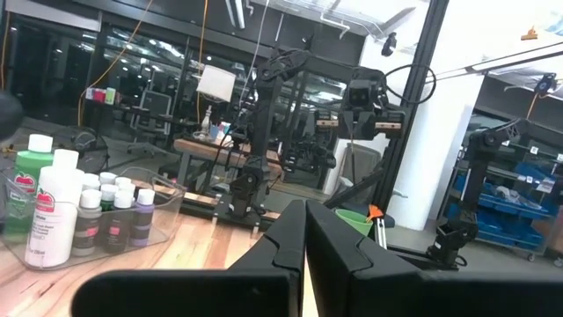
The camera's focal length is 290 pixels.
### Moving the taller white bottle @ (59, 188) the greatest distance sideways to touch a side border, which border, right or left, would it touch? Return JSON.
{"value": "right"}

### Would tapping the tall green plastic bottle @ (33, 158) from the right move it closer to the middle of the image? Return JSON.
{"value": "no"}

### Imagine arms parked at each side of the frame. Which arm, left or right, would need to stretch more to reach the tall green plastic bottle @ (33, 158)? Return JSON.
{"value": "right"}

